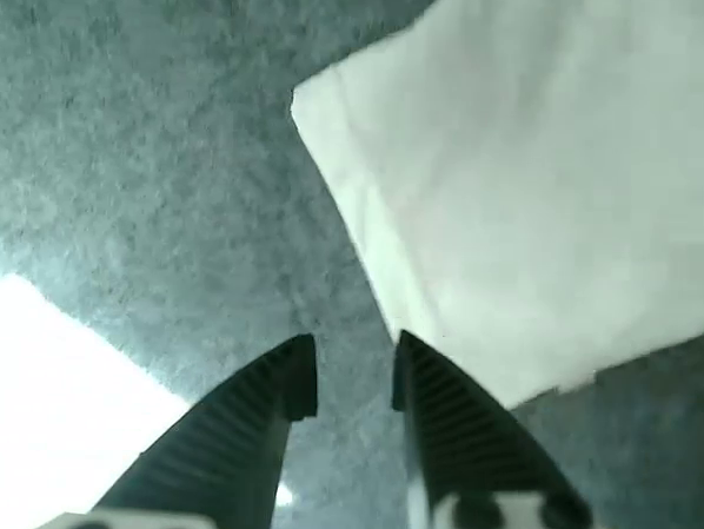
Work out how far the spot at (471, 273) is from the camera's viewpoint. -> 21.1cm
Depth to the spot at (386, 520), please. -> 23.6cm
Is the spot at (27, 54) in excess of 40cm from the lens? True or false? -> False
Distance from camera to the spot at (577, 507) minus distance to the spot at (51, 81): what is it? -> -14.8cm
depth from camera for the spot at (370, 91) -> 20.3cm
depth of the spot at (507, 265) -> 20.8cm
